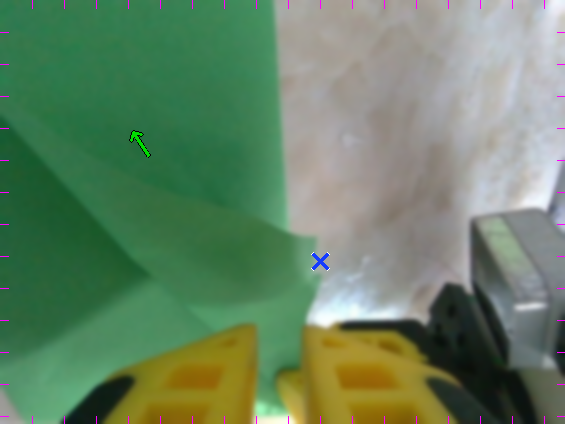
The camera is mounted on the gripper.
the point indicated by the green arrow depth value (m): 0.09
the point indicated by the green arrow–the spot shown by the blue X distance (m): 0.10
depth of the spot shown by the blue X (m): 0.16
